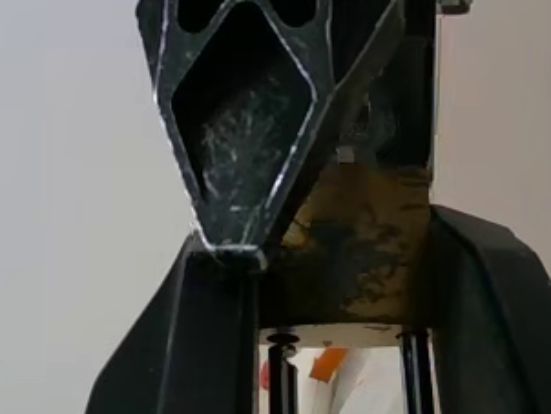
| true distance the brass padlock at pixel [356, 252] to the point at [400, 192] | 1.0 cm |
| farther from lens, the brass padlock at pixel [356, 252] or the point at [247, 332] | the brass padlock at pixel [356, 252] |
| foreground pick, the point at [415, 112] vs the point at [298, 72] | the point at [298, 72] |
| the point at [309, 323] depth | 8.8 cm |
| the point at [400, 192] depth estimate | 9.1 cm |
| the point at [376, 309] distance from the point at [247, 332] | 2.6 cm |
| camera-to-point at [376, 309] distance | 8.9 cm |
